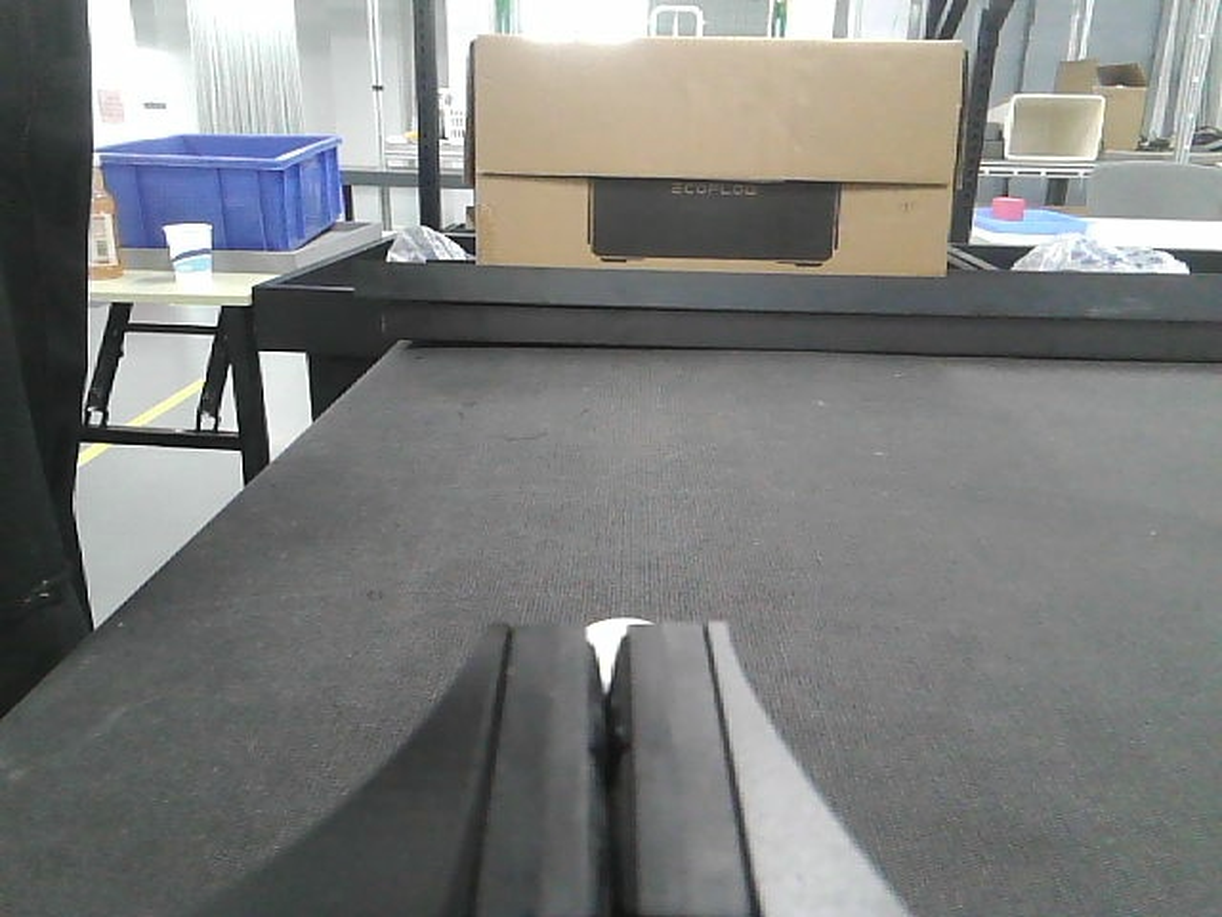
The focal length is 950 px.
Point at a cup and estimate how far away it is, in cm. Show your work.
Location: (188, 247)
Opposite edges: (188, 224), (188, 283)
Apparent size = 283 - 224 = 59 px
Real size ~ 9.0 cm
Distance from the camera = focal length * real size / apparent size = 950 * 9.0 / 59 = 144.9 cm
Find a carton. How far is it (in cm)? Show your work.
Location: (716, 155)
Opposite edges: (468, 149), (955, 160)
Apparent size = sqrt((955 - 468)**2 + (160 - 149)**2) = 487 px
Real size ~ 47.1 cm
Distance from the camera = focal length * real size / apparent size = 950 * 47.1 / 487 = 91.9 cm
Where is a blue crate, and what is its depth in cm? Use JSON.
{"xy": [220, 182], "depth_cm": 152.5}
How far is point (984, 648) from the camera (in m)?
0.424
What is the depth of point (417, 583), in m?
0.479
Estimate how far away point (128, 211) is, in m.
1.520
